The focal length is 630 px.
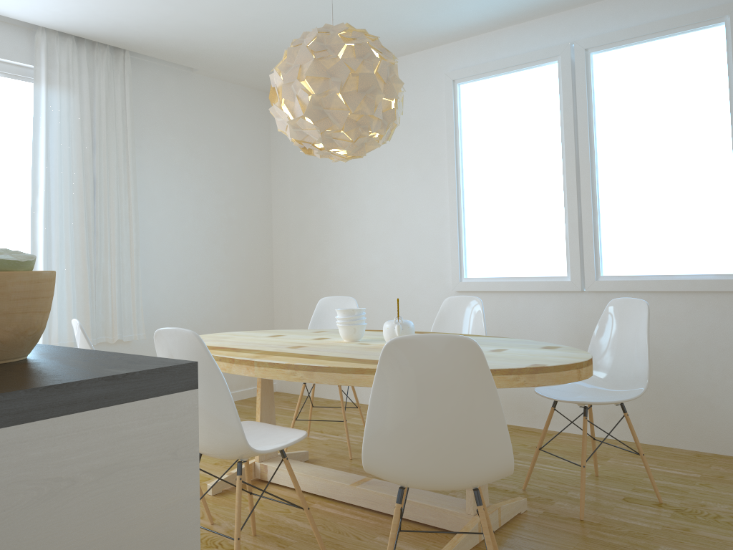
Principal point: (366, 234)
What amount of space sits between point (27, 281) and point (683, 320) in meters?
3.55

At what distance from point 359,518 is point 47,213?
282 centimetres

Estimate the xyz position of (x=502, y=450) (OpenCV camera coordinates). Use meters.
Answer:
(0.38, 0.59, 1.75)

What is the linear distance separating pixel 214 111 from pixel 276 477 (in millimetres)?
3195

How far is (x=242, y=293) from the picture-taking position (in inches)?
214

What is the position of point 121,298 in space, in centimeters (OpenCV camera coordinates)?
(-173, 45, 447)

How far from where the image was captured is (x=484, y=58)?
4452mm

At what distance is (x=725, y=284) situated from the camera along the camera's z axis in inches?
136

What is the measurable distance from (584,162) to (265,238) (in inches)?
114

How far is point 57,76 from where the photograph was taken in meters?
4.20

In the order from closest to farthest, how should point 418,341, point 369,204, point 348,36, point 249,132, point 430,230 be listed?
point 418,341, point 348,36, point 430,230, point 369,204, point 249,132

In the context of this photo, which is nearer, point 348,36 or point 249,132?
point 348,36

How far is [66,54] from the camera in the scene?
426 centimetres

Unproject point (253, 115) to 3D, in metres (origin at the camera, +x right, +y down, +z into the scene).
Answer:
(-1.01, -1.06, 5.63)

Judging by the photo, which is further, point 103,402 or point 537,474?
point 537,474

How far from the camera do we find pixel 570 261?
3986mm

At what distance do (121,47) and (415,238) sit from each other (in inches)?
99.9

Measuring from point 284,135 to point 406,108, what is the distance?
1.33 m

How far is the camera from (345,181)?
5.22m

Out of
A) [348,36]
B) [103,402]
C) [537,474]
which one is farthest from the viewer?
[537,474]

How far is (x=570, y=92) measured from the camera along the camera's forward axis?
13.2 ft

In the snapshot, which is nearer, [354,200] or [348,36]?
[348,36]

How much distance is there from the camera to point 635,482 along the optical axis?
3.09 metres
